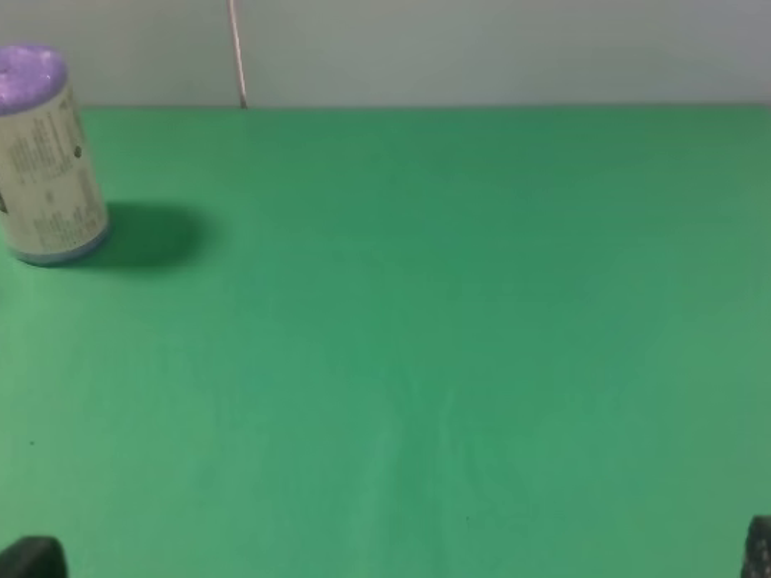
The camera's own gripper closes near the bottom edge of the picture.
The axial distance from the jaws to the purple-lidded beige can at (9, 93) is 35 centimetres.
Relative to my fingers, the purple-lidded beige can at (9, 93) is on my left.
